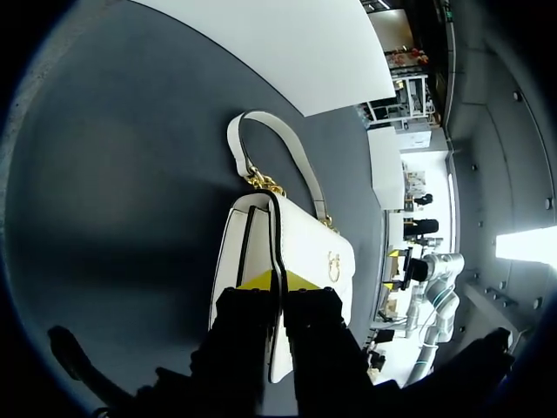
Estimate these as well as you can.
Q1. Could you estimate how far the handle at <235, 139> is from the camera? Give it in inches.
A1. 5.8

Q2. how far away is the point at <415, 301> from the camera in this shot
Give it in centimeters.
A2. 143.6

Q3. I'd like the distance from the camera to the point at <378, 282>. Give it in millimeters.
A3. 983

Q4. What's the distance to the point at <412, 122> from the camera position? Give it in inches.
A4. 122.7

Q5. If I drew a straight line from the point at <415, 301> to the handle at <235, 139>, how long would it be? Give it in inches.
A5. 91.6

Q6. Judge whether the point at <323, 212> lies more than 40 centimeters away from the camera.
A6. Nope

